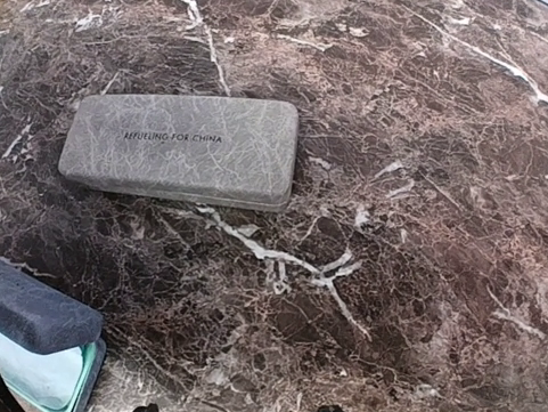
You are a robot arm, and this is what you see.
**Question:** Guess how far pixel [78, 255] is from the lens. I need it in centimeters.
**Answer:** 25.4 cm

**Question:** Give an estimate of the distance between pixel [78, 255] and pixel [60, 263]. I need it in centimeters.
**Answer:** 1.6 cm

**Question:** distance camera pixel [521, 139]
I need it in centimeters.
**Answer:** 26.9 cm

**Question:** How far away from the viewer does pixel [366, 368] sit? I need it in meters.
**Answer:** 0.221 m

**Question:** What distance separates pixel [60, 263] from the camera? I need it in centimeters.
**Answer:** 25.2 cm

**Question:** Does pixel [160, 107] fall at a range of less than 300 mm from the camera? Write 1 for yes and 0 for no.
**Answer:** 1

